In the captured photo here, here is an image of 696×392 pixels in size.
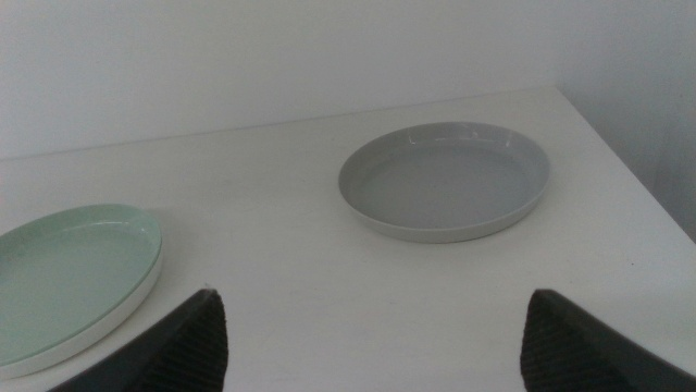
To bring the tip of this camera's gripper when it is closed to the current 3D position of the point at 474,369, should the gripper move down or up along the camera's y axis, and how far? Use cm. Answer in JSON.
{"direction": "down", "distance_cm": 7.1}

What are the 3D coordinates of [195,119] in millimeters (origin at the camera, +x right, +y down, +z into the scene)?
(-198, -98, 639)

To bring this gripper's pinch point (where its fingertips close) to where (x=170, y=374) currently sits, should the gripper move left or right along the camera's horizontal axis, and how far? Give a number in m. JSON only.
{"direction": "left", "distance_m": 0.038}

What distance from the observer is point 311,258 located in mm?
393

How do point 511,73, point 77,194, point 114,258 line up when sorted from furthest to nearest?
point 511,73 > point 77,194 > point 114,258

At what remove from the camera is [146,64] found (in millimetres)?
601

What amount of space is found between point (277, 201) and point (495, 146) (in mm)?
218

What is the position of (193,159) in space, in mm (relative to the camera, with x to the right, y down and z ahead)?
(-178, -41, 566)

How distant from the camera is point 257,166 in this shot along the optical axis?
0.54 m

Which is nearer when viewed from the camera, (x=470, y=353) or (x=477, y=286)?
(x=470, y=353)

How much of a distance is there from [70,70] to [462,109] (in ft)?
1.58

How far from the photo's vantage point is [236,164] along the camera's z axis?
543mm

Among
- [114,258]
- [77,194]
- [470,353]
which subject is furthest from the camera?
[77,194]

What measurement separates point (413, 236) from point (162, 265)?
0.21m

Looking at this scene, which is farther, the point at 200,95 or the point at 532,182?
the point at 200,95

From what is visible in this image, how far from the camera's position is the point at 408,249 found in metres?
0.39

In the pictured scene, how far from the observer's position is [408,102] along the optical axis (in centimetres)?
61.6

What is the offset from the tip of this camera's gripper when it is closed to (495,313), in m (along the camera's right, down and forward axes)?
(0.090, 0.046, 0.205)

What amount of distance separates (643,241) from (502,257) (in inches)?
3.93

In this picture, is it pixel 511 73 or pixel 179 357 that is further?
pixel 511 73

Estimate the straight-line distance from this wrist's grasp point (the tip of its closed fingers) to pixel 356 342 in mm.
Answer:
210

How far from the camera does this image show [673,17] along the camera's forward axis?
1.807 feet

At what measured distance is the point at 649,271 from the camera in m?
0.33

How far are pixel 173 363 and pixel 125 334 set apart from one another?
0.978 ft

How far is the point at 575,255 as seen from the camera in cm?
35.5

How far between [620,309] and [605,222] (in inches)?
3.52

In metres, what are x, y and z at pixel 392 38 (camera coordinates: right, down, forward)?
(0.051, -0.182, 0.574)
